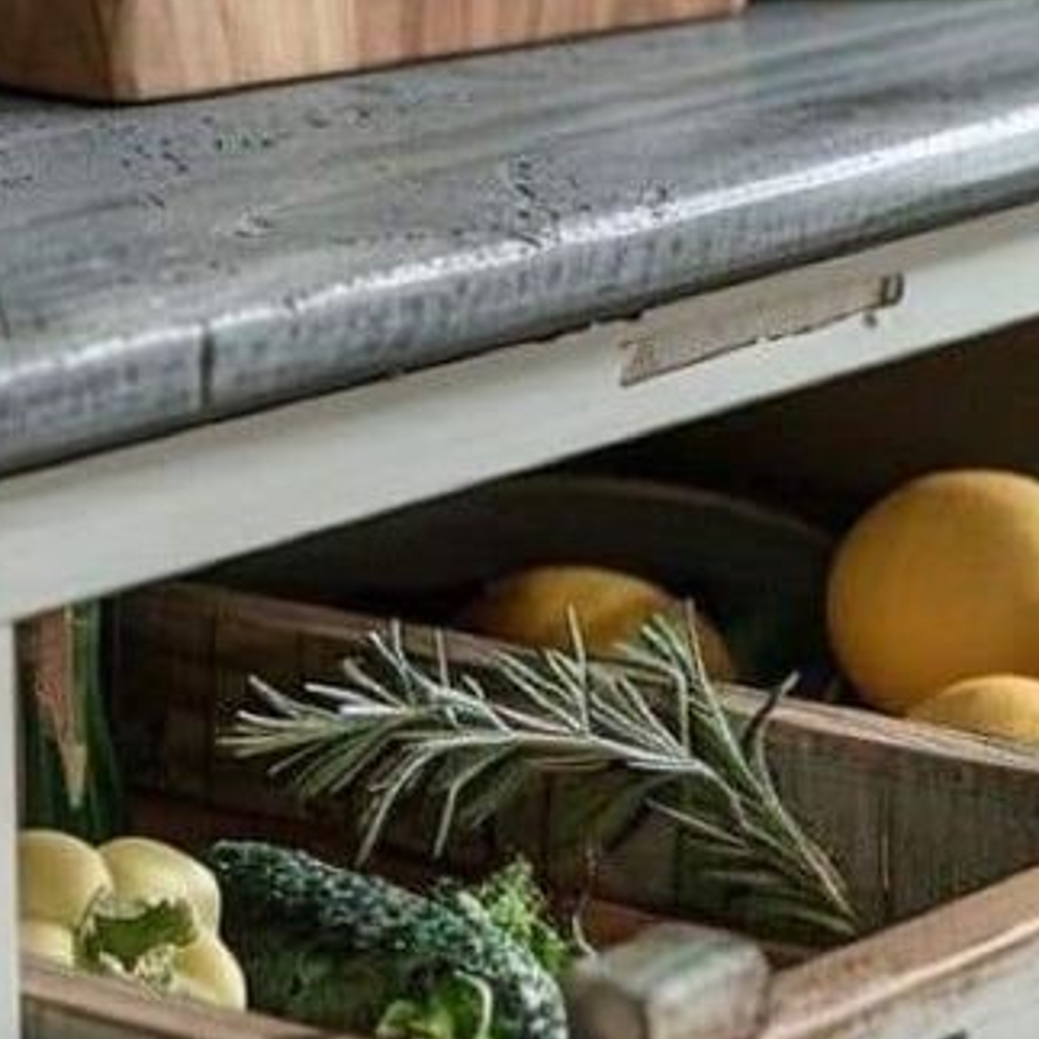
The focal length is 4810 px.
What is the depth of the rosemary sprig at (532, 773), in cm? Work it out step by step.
Edge pixels: (221, 745), (846, 877)
Real size ≈ 16.3 cm
Size in the image = sqrt((846 - 221)^2 + (877 - 745)^2) = 639 px
Distance from the camera = focal length * real size / size in the image = 4810 * 16.3 / 639 = 122.7 cm
